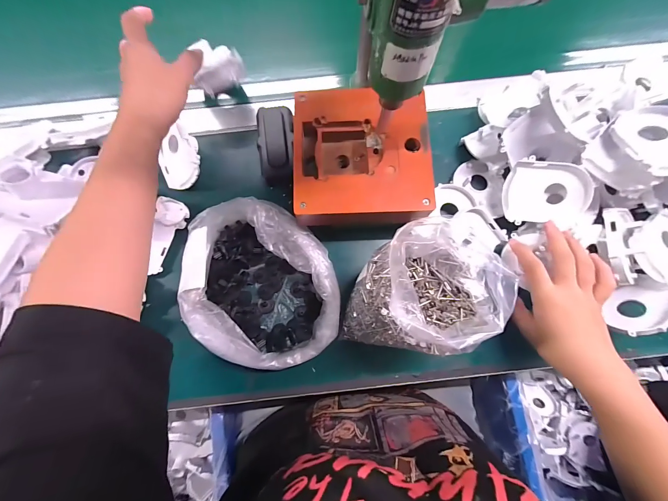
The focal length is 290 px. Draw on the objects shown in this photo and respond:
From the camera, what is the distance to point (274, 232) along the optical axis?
13.26 inches

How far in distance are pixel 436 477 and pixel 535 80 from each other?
1.473 ft

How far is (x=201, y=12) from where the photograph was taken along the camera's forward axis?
164.5 cm

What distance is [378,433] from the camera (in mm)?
294

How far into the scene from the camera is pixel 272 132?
0.376 metres

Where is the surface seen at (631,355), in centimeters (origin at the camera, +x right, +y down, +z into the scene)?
(34.8, 12.3, 34.3)

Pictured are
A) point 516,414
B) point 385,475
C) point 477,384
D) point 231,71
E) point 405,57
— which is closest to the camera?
point 405,57

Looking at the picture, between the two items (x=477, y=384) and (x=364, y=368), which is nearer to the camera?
(x=364, y=368)

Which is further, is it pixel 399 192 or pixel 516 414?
pixel 516 414

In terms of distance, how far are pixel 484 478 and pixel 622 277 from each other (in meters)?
0.263

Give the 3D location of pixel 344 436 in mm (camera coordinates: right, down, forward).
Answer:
(11, 187, 294)

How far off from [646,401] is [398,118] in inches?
13.93

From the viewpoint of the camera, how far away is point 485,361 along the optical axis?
350 mm

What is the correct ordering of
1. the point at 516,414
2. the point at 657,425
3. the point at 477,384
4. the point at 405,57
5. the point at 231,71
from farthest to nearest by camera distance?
1. the point at 477,384
2. the point at 516,414
3. the point at 231,71
4. the point at 657,425
5. the point at 405,57

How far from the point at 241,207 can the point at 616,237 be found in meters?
0.416

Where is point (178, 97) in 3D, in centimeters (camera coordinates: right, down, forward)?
(-15.5, -15.3, 29.2)

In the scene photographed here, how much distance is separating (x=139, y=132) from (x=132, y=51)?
0.080 m

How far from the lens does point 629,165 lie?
29.0 centimetres

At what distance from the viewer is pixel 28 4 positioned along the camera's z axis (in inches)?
44.89

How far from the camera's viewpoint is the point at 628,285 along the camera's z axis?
1.090 feet

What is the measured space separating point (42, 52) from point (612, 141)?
1926mm

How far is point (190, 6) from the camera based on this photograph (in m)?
1.608

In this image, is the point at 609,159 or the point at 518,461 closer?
the point at 609,159
